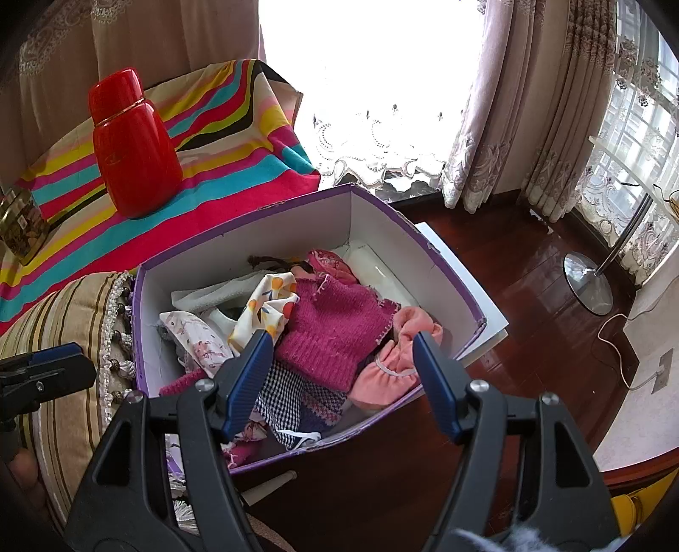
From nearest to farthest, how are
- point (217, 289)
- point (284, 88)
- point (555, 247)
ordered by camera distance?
point (217, 289) → point (284, 88) → point (555, 247)

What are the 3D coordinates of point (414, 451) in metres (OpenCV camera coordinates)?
(0.226, 0.585, 0.657)

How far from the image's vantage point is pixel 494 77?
652mm

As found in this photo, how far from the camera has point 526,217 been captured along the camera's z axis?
1.39 metres

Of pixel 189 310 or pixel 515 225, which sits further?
pixel 515 225

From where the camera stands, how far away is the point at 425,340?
10.6 centimetres

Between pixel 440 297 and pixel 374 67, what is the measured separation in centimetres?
88.7

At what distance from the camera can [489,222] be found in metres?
1.32

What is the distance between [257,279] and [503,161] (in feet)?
4.12

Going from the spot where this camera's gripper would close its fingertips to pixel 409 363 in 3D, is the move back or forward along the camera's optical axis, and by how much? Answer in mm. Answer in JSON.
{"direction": "forward", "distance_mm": 103}

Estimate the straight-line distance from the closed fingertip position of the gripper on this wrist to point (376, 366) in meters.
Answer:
0.13

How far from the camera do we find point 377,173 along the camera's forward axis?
1.09 m

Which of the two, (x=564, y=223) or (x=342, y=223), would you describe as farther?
(x=564, y=223)

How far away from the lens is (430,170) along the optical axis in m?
1.23

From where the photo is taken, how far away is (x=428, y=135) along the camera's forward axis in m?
1.08

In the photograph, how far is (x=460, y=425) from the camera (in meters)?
0.06

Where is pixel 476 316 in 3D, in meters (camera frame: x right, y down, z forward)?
(0.126, 0.048, 0.221)

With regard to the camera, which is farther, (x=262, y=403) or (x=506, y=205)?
(x=506, y=205)

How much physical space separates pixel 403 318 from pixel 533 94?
1.26m

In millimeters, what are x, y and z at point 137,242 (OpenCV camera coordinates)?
(-289, -33, 285)

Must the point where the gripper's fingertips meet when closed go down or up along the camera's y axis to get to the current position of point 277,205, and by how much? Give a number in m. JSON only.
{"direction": "up", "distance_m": 0.109}

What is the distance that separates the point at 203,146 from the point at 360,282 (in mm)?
433

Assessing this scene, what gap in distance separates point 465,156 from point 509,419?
113.3 cm

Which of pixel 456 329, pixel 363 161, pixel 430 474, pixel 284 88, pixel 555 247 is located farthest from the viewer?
pixel 555 247

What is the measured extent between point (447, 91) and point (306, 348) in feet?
3.92

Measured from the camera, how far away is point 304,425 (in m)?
0.23

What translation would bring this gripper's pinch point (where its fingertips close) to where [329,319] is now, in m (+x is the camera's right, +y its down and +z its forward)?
(-0.014, 0.019, 0.135)
